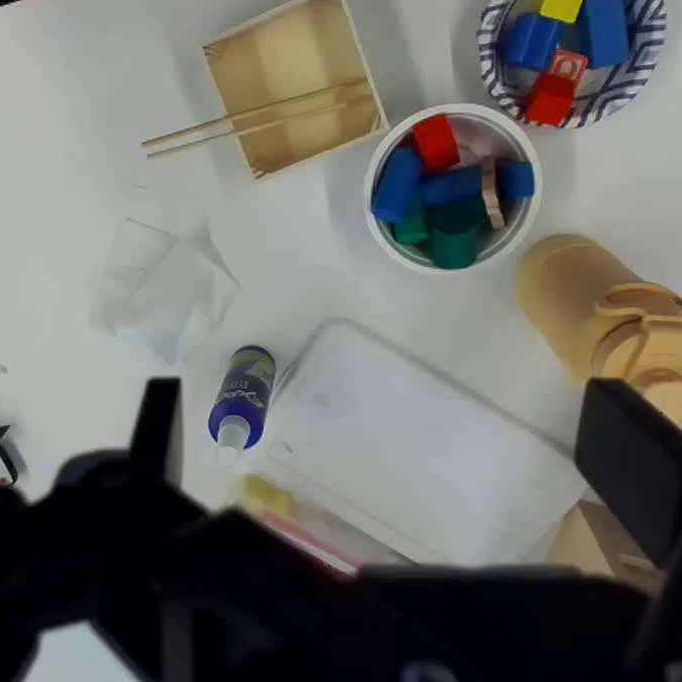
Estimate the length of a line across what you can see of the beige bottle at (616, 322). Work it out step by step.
True span ≈ 8.6 cm
Opposite edges: (578, 382), (643, 282)
Apparent span = √((643 − 578)² + (382 − 282)²) = 119 px
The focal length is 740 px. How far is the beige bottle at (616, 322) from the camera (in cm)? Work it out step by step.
Depth = focal length × true span / apparent span = 740 × 8.6 / 119 = 53.5 cm
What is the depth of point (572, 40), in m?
0.62
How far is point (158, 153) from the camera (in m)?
0.70
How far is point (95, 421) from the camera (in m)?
0.84
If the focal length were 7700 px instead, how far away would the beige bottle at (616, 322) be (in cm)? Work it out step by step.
Depth = focal length × true span / apparent span = 7700 × 8.6 / 119 = 556.5 cm
